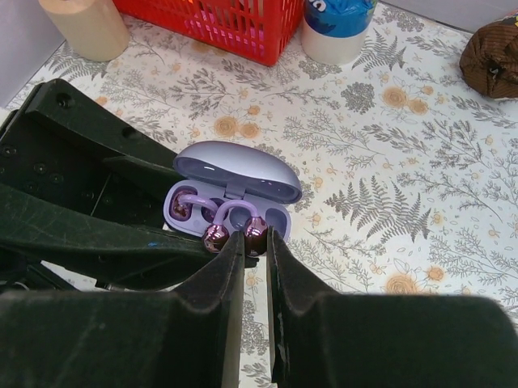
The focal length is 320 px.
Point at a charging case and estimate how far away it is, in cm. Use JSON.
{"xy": [223, 171], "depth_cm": 14.3}
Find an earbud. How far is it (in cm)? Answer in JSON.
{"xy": [216, 236], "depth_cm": 14.2}
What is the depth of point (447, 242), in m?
0.457
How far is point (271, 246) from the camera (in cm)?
12.3
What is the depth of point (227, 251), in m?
0.115
